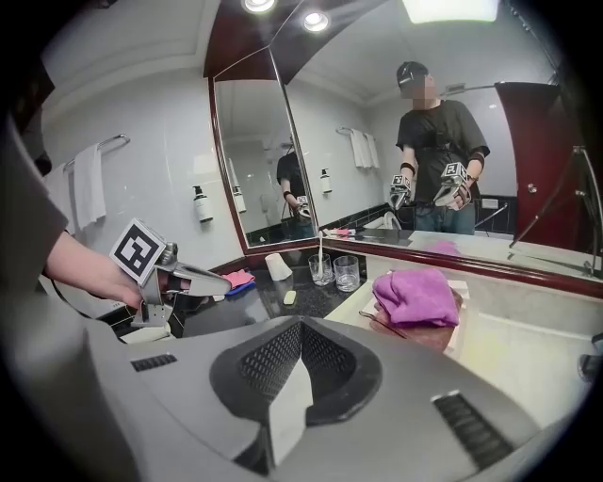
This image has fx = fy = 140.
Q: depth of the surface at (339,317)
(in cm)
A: 33.3 cm
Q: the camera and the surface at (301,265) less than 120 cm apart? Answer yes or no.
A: yes
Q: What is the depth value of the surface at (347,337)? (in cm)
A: 7.0 cm
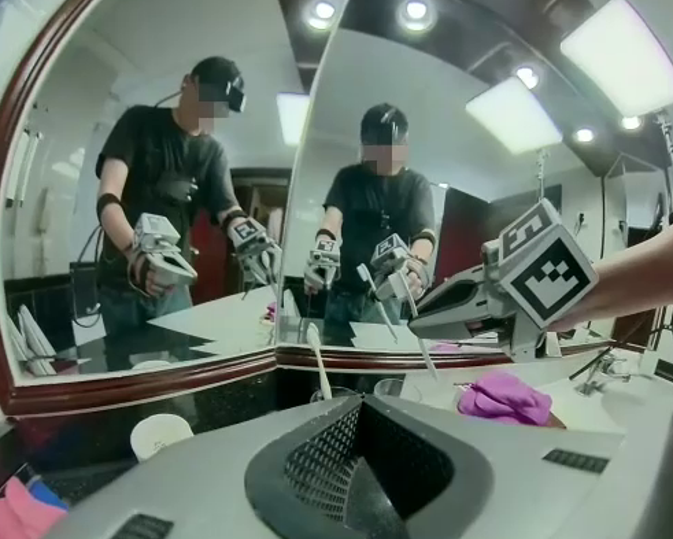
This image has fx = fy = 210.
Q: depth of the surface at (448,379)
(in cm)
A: 34.2 cm
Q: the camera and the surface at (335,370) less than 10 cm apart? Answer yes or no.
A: no
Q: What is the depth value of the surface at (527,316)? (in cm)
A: 13.2 cm
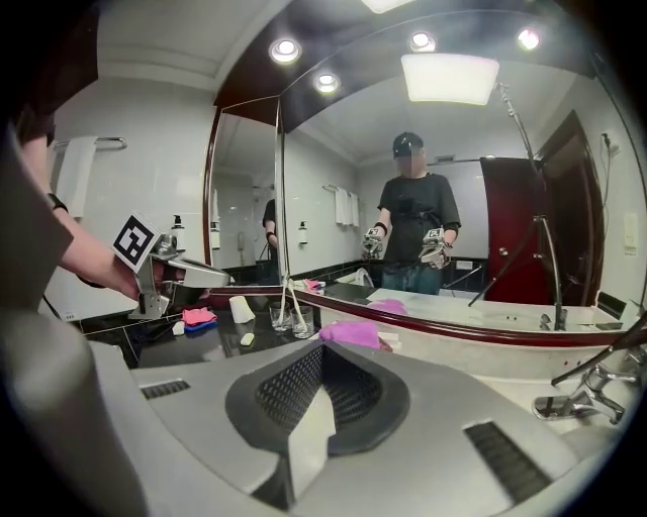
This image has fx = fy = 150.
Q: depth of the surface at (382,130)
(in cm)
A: 113.4 cm
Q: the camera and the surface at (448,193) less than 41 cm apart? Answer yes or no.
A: no
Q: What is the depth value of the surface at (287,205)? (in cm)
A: 103.1 cm
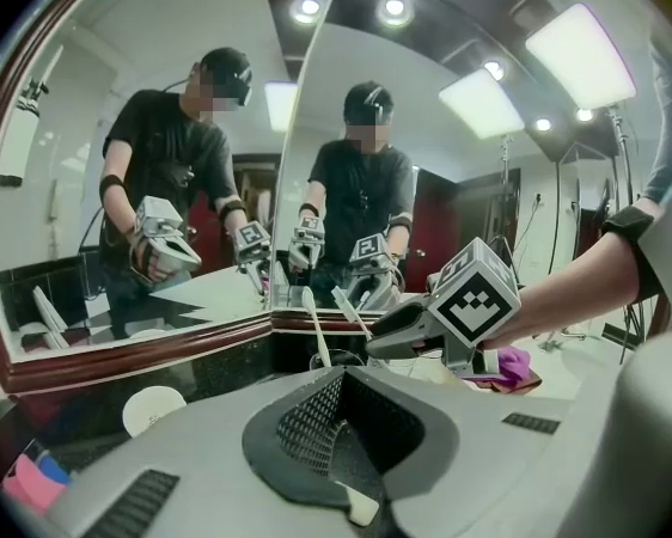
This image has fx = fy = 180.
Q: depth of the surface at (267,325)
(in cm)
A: 26.7 cm
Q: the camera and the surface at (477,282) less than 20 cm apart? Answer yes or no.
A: yes
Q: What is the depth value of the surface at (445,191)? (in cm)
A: 172.5 cm
